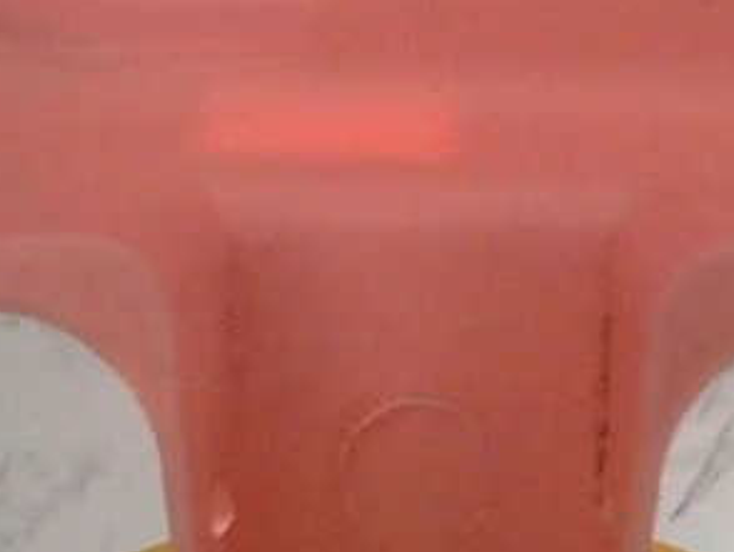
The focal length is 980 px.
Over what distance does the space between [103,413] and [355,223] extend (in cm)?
19.7

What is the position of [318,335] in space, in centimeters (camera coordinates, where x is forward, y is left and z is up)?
(5.5, 0.3, -0.3)

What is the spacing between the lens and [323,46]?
78 millimetres

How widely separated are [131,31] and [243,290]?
0.117ft

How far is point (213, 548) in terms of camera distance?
0.189 ft

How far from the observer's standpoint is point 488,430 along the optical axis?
2.20 inches

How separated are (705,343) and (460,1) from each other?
3.7 centimetres

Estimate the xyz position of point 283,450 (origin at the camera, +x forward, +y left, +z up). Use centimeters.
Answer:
(5.7, 0.5, -1.0)

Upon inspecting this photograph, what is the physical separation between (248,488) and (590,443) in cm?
2.0

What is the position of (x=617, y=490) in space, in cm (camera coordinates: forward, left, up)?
(5.5, -1.4, -1.2)

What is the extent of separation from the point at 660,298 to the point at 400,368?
15mm

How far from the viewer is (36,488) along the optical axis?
0.243 metres

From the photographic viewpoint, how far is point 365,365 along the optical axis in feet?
0.182

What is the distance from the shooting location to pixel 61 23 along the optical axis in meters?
0.081

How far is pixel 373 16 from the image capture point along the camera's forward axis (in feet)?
0.253

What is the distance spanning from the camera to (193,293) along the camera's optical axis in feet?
0.171

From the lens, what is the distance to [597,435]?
0.181 ft
